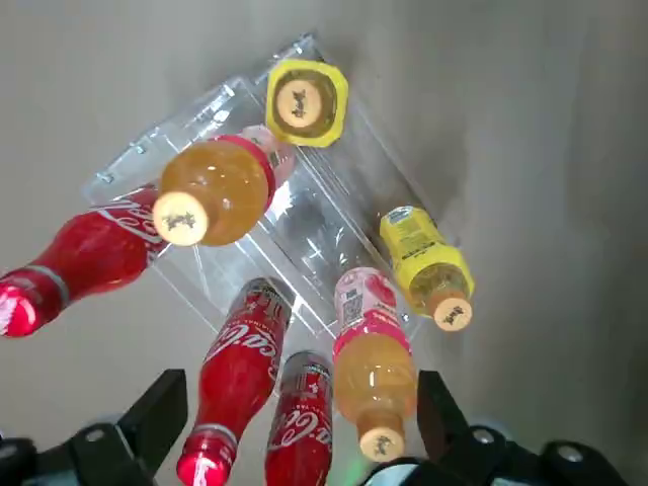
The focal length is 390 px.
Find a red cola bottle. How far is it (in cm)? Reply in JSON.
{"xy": [108, 243], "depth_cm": 22.1}
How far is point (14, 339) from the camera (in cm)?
58.6
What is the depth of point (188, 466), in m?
0.20
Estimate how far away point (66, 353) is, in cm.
59.1
